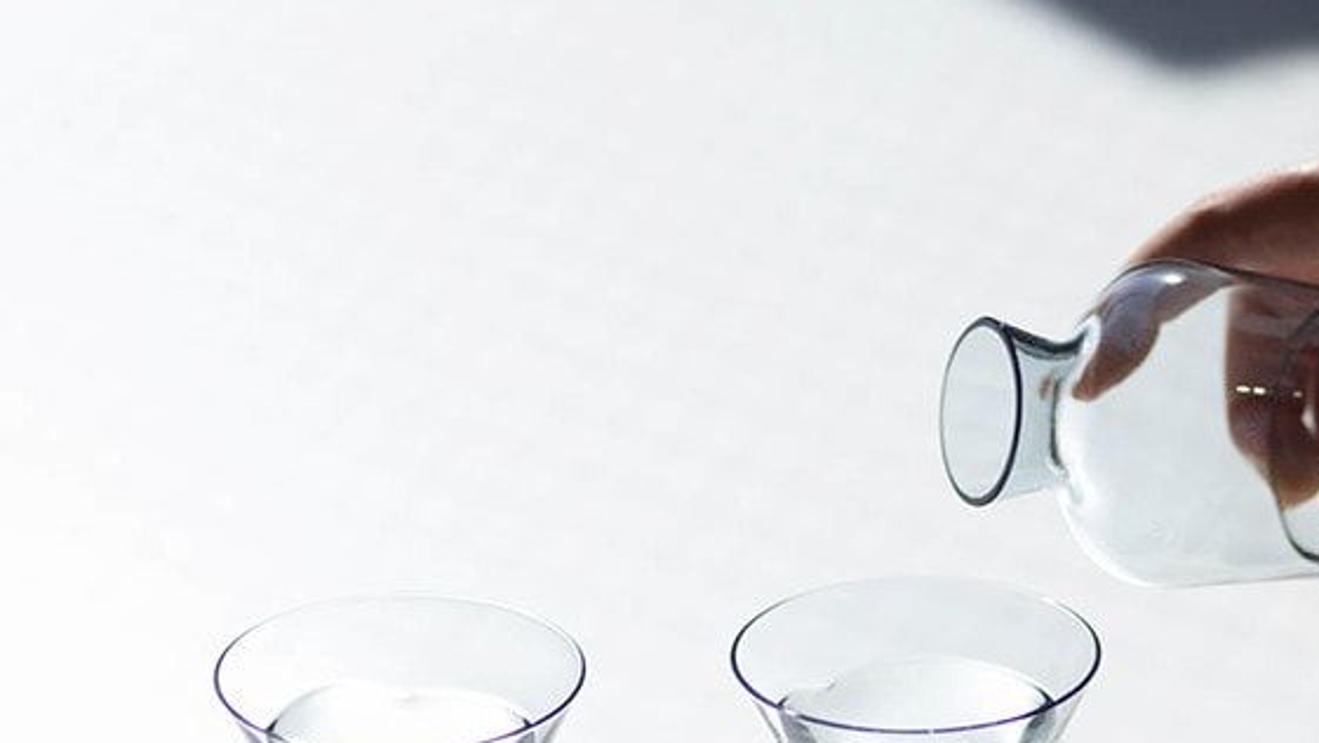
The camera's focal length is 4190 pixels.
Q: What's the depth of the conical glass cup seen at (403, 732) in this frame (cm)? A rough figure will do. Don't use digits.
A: Ninety-eight centimetres.
